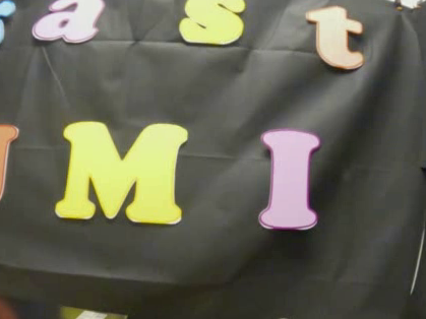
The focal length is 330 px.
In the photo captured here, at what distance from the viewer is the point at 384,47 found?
0.953m

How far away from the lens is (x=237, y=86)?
0.948 metres

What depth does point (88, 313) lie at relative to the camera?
1.868ft

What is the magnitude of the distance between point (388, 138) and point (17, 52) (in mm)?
1237

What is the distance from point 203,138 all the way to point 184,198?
0.198 metres

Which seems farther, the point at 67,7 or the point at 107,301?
the point at 67,7

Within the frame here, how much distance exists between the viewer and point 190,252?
845 mm

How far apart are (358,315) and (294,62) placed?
3.043 feet

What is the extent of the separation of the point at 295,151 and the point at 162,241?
1.542ft

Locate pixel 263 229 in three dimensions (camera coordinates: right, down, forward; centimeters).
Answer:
(13.8, 21.6, 86.8)

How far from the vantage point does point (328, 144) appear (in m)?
0.906

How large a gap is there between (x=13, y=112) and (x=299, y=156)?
86.7 cm

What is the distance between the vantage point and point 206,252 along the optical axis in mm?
846

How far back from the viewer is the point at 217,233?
861 mm

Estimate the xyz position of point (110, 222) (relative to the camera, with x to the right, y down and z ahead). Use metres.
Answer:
(-0.286, 0.190, 0.851)

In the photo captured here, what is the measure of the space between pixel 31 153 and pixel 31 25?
1.728 ft

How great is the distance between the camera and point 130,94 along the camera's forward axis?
92.7 cm

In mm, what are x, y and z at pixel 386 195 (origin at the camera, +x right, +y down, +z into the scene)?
(536, 104, 896)

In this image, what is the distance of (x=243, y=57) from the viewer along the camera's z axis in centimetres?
96.2
